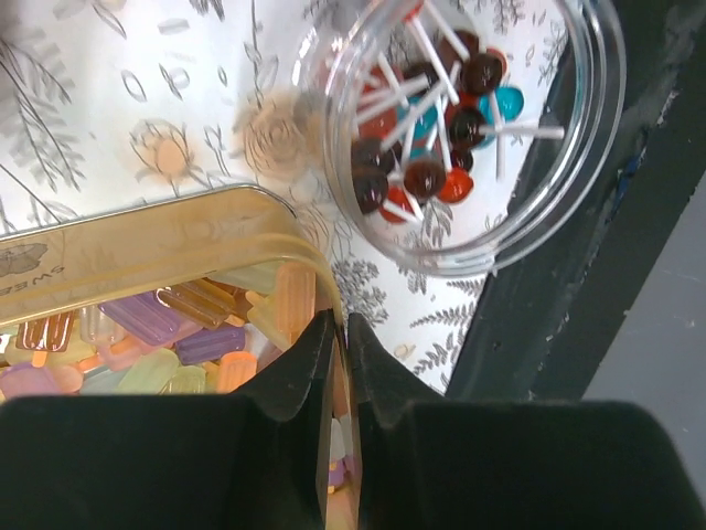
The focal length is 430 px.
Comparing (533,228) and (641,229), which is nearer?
(533,228)

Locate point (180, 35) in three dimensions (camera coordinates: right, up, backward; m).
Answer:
(-0.050, 0.072, -0.132)

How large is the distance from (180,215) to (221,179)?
0.020 metres

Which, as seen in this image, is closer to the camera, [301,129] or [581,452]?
[581,452]

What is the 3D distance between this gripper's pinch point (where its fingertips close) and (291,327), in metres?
0.036

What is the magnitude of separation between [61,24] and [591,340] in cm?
31.1

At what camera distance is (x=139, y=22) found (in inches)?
5.00

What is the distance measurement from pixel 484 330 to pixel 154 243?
0.577 ft

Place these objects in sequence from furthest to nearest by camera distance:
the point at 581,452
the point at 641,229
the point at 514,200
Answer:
the point at 641,229 > the point at 514,200 > the point at 581,452

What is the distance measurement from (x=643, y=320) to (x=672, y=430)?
0.312 metres

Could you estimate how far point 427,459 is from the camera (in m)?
0.039

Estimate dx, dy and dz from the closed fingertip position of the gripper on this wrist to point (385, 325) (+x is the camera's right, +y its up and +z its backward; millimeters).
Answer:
(22, -10, -65)

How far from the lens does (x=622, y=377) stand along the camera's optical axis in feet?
1.031

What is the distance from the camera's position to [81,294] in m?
0.139

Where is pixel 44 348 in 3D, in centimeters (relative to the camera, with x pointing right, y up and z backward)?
(-11.0, -2.9, -15.7)

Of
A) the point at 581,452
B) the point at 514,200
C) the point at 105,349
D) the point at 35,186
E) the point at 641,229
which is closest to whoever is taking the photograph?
the point at 581,452

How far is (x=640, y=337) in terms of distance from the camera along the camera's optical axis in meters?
0.297

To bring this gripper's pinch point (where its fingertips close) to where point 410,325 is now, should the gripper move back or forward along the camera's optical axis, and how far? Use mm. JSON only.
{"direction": "forward", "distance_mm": 70}

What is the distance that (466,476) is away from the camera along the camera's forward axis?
3.1 centimetres

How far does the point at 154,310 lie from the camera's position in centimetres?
16.5

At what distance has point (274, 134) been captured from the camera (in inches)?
6.08

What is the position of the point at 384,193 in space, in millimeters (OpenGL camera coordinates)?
(12, 22, -126)

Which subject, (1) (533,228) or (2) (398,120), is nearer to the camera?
(2) (398,120)

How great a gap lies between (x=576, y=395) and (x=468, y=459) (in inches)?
12.71

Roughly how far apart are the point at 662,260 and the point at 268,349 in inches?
9.66

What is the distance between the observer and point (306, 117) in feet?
0.510

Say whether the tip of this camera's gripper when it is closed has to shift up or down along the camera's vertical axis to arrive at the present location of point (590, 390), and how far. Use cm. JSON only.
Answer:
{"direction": "down", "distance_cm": 6.9}
